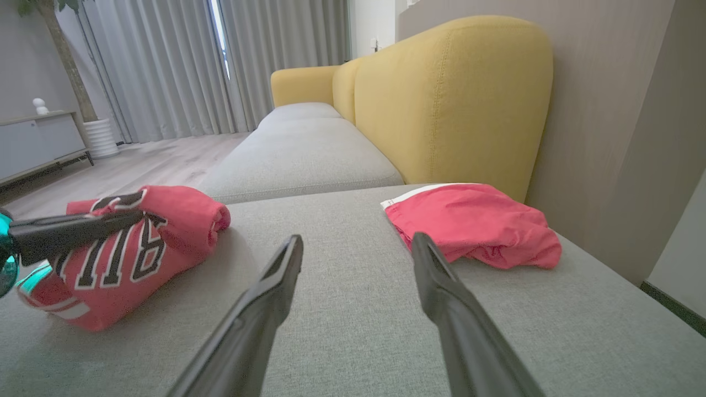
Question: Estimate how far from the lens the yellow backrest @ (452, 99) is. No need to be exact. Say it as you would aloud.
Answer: twenty-three inches

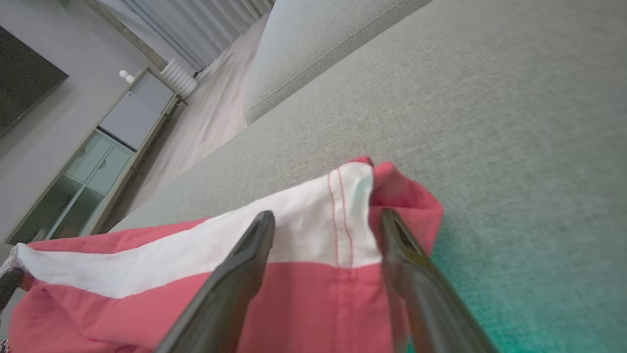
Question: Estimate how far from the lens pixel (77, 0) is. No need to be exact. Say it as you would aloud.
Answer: one hundred six inches

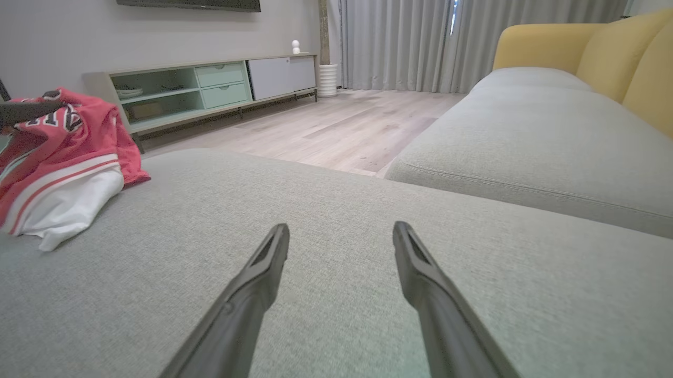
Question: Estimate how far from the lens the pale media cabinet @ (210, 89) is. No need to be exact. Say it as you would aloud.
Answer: seventy-five inches

